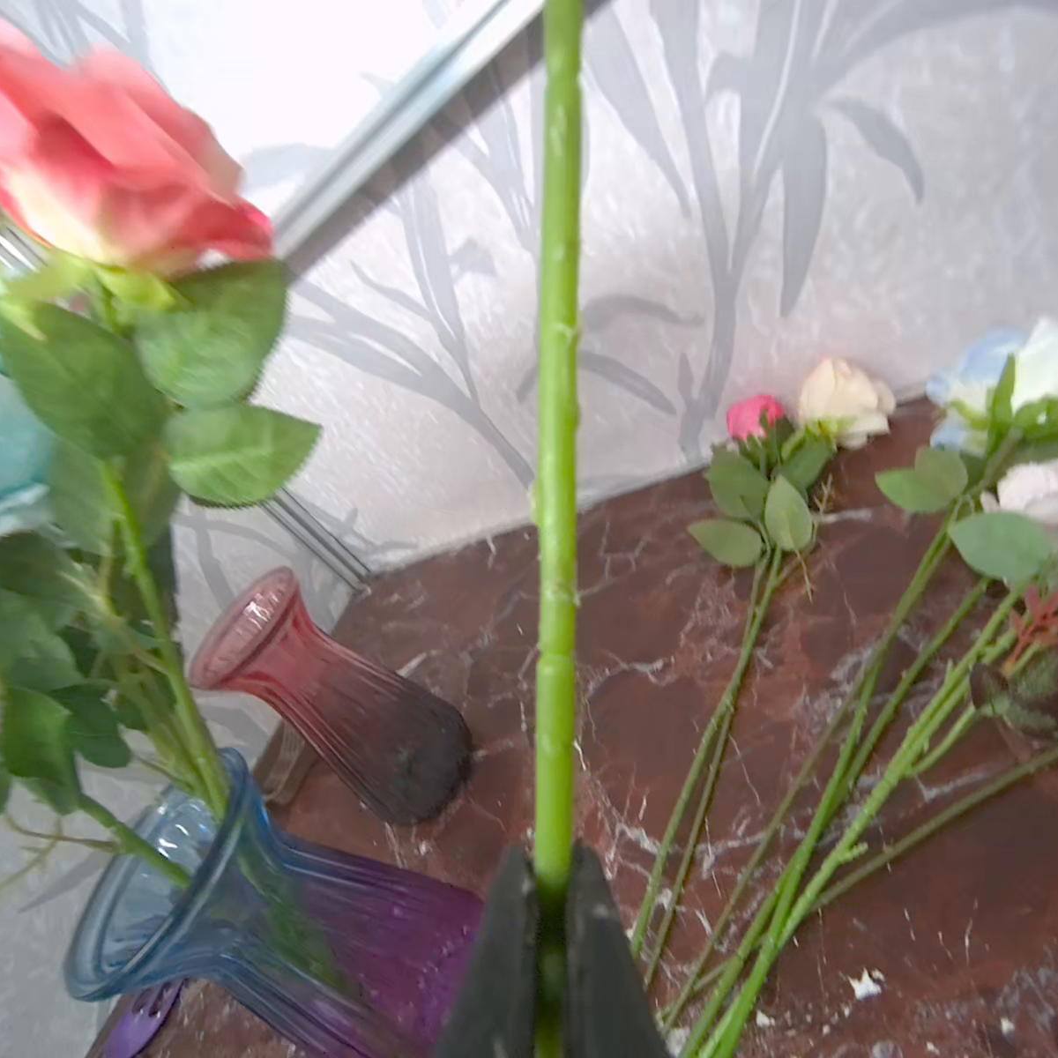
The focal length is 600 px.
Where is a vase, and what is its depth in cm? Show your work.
Pixel: (390, 736)
Edge pixels: (223, 614), (460, 783)
Size in pixels = sqrt((460 - 223)**2 + (783 - 614)**2) = 291 px
Actual size ~ 22.9 cm
Depth = focal length * actual size / size in pixels = 600 * 22.9 / 291 = 47.2 cm
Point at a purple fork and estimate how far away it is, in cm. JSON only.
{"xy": [137, 1026], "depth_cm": 55.5}
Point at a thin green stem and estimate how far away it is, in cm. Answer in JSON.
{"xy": [560, 204], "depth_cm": 7.4}
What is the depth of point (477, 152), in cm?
50.2
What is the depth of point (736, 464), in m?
0.479
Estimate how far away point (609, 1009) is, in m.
0.063
